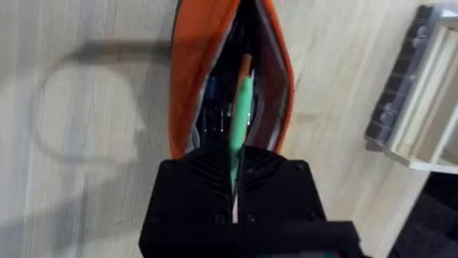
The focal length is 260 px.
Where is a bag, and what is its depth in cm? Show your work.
Pixel: (239, 42)
Opposite edges: (171, 79), (293, 79)
Apparent span = 293 − 171 = 122 px
True span ≈ 10.5 cm
Distance = focal length × true span / apparent span = 260 × 10.5 / 122 = 22.4 cm
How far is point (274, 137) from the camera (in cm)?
24.5
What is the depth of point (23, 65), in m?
0.250
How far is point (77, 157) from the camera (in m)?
0.291
